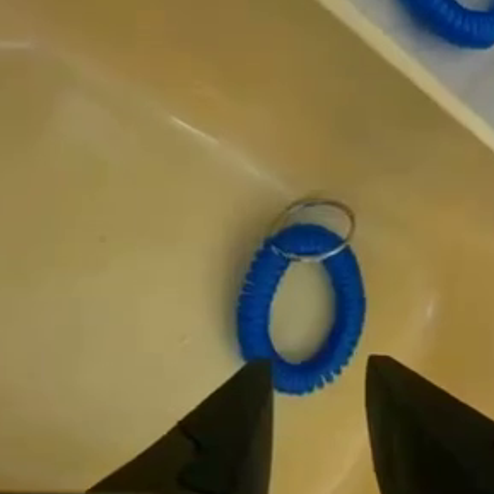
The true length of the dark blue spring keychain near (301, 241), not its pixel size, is 64 millimeters.
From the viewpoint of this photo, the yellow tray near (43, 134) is 136 millimeters away.
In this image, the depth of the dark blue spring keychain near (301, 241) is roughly 171 millimeters.
